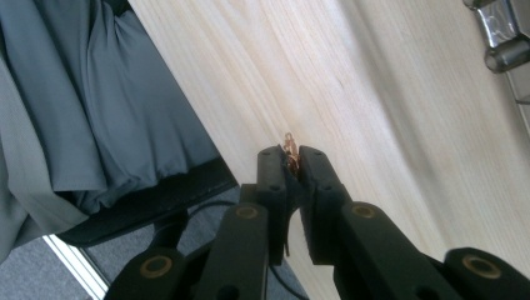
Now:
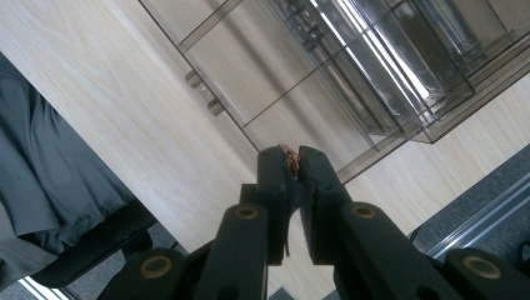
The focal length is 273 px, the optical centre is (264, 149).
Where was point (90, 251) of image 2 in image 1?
[124, 216]
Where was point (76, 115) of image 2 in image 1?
[169, 35]
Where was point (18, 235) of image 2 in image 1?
[54, 190]
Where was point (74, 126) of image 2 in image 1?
[162, 51]
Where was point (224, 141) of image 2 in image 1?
[379, 114]
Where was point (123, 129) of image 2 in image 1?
[234, 68]
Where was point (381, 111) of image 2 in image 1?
out of view
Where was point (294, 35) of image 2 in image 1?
out of view
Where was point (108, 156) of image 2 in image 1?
[203, 105]
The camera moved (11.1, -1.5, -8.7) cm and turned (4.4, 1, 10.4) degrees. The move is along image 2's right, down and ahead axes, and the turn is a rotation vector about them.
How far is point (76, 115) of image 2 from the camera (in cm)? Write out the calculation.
Match in image 1: (169, 35)
Lens distortion: small
Without the rotation = (169, 35) rotated by (-4.4, -1, -10.4) degrees = (149, 77)
Parallax in x = 149 - 76 = 73 px
Pixels from centre = 149 - 264 = -115 px
Depth = (focal length * move right - pixels from centre * move ahead) / parallax = (273 * 11.1 - (-115) * (-8.7)) / 73 = (3030.3 - 1000.5) / 73 = 2029.8 / 73 = 27.8 cm
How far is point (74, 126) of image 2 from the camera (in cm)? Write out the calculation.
Match in image 1: (162, 51)
Lens distortion: small
Without the rotation = (162, 51) rotated by (-4.4, -1, -10.4) degrees = (145, 93)
Parallax in x = 145 - 74 = 71 px
Pixels from centre = 145 - 264 = -119 px
Depth = (focal length * move right - pixels from centre * move ahead) / parallax = (273 * 11.1 - (-119) * (-8.7)) / 71 = (3030.3 - 1035.3) / 71 = 1995 / 71 = 28.1 cm
